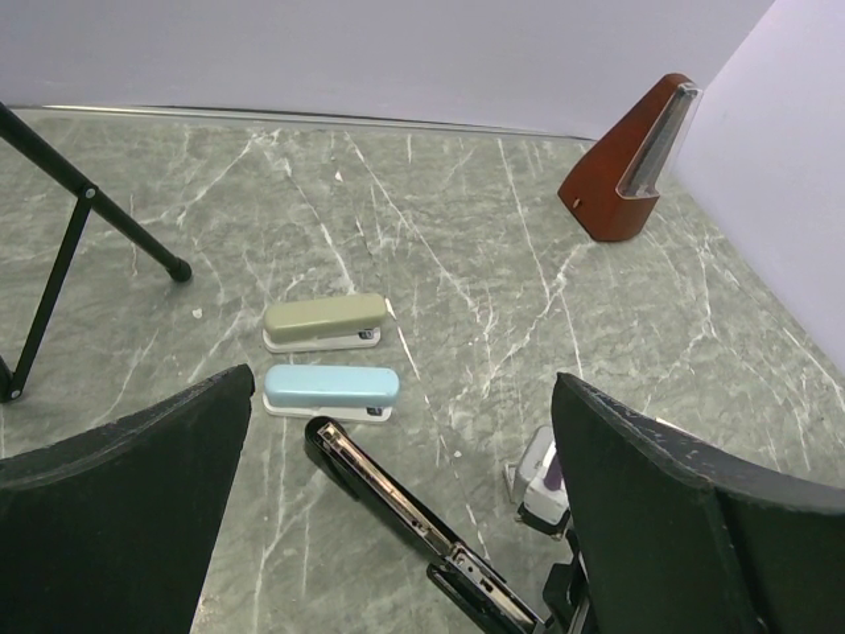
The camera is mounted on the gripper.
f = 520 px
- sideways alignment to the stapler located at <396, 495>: Left 1.3 cm
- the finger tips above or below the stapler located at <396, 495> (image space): Above
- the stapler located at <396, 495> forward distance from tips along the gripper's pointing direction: 6.1 cm
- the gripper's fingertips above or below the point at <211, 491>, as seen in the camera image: Above
